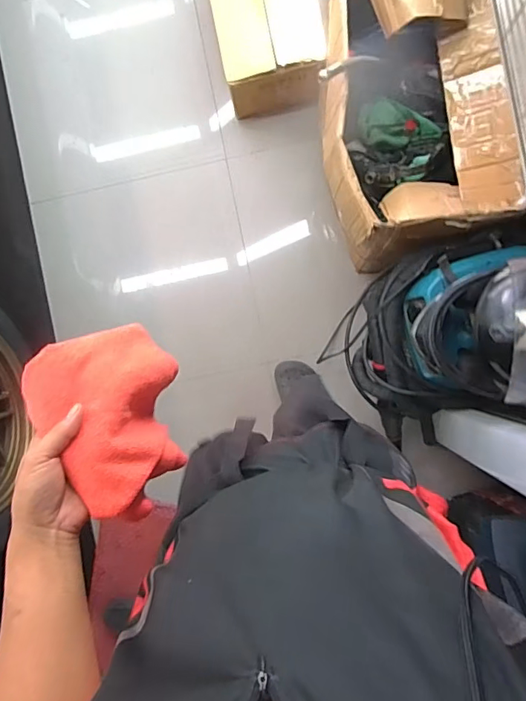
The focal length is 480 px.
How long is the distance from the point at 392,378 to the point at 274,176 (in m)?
0.748

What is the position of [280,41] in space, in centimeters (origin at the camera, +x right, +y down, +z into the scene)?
(4.2, -74.5, 115.6)

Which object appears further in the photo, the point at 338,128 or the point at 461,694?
the point at 338,128

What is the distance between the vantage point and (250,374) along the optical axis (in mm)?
1363

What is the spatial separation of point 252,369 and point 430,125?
0.760 m

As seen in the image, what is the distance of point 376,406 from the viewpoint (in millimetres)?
1168

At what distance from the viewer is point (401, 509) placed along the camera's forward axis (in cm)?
41.2

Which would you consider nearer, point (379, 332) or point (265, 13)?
point (379, 332)

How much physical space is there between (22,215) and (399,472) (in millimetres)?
1286

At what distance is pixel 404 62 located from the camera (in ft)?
3.512

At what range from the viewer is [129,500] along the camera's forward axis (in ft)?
1.546

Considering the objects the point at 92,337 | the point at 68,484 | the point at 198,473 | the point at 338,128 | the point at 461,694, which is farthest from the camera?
the point at 338,128

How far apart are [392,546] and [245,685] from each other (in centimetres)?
14.3

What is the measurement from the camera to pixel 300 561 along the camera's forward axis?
12.69 inches

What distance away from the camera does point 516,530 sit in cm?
95.8

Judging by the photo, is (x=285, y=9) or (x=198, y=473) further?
(x=285, y=9)

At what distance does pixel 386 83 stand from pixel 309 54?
211 mm

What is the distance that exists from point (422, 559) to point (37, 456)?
33.9cm

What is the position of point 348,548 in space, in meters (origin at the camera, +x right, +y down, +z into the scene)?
(0.060, 0.139, 0.334)

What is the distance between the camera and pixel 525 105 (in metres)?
0.604

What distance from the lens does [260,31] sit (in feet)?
3.817

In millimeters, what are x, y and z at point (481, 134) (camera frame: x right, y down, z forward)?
(441, -436, 966)

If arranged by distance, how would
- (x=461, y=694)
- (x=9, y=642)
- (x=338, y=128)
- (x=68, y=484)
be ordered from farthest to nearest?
(x=338, y=128) > (x=68, y=484) > (x=9, y=642) > (x=461, y=694)
